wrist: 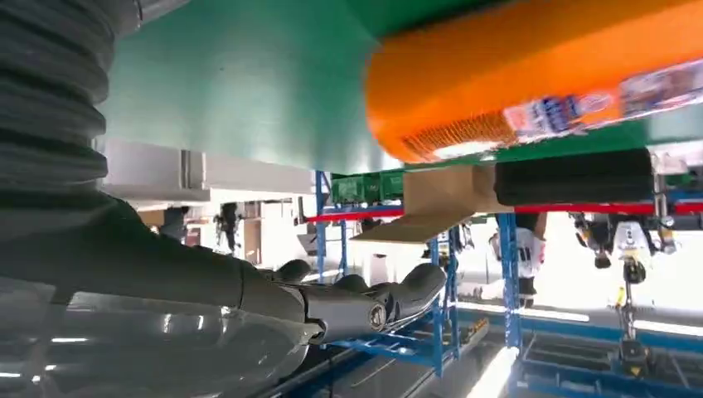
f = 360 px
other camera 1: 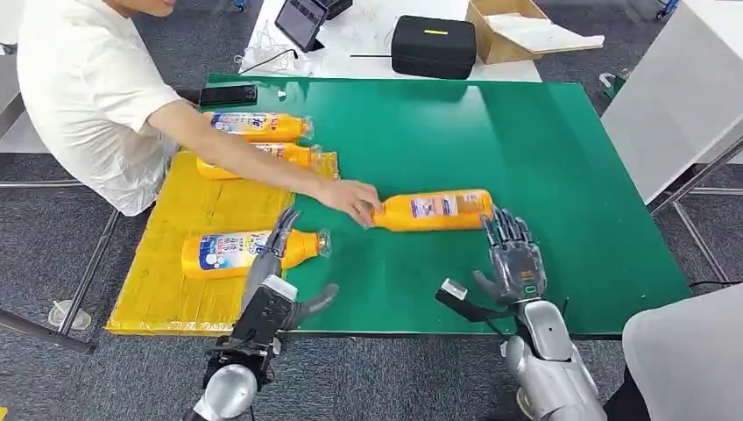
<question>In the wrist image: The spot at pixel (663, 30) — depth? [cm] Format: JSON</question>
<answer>{"value_cm": 13.1}</answer>
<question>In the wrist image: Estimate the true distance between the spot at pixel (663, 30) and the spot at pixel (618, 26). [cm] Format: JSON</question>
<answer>{"value_cm": 1.4}</answer>
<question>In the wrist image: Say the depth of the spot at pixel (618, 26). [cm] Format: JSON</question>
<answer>{"value_cm": 13.5}</answer>
